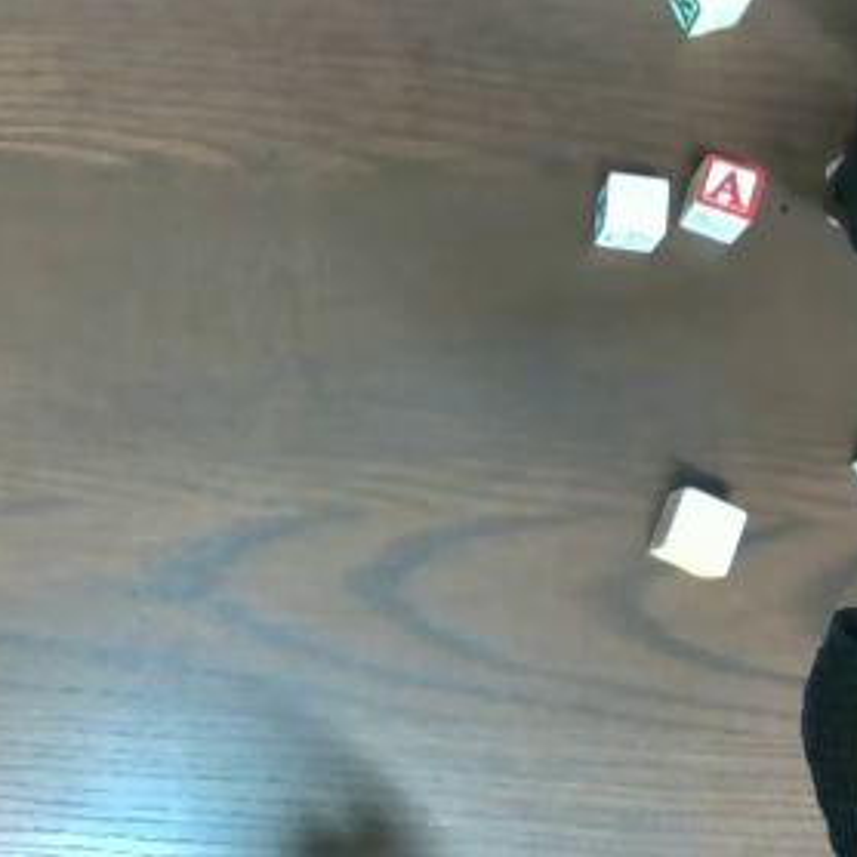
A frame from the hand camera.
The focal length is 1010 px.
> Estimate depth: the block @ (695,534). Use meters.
around 0.449 meters
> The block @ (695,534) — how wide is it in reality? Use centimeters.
around 3.6 centimeters
